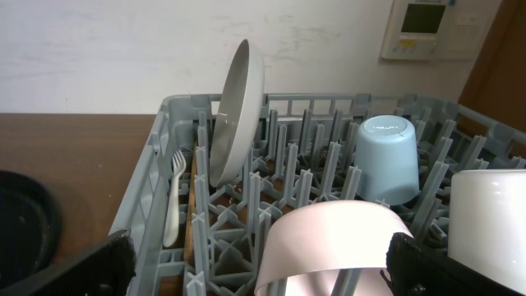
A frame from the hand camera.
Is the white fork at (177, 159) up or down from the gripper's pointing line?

Down.

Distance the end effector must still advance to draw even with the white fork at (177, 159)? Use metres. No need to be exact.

0.27 m.

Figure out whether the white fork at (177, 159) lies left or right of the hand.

Left.

